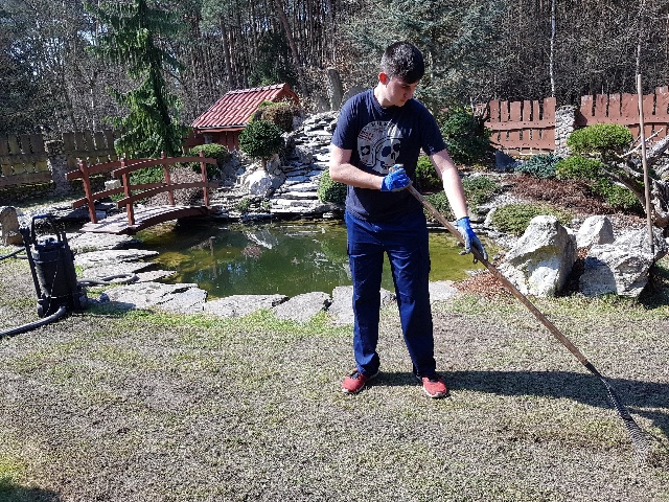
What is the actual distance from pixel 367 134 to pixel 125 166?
8041mm

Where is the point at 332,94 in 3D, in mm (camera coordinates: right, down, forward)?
(-50, -5021, 16812)

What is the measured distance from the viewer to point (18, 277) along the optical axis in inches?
249

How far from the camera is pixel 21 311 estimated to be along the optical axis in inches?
199

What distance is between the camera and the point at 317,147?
13875 millimetres

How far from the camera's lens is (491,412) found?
2.96 metres

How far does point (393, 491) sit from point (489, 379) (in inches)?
50.5

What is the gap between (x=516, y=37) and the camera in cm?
1827

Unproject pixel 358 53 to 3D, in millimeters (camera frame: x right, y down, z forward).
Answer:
(940, -7877, 20922)

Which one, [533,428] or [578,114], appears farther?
[578,114]

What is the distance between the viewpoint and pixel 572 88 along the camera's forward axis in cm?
1722

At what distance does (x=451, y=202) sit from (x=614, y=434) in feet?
4.83

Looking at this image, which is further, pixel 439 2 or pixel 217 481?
pixel 439 2

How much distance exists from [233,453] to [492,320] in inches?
103

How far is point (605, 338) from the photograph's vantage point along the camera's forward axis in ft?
13.0

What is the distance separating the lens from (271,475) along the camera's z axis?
8.17 ft

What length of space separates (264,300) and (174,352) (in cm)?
159

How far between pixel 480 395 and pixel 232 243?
23.5 ft

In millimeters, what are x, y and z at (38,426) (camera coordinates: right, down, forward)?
(-1689, 998, 2982)

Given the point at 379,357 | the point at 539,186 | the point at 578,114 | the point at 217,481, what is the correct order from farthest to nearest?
the point at 578,114
the point at 539,186
the point at 379,357
the point at 217,481

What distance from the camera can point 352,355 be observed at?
3875 mm

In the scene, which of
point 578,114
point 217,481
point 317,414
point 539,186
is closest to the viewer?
point 217,481
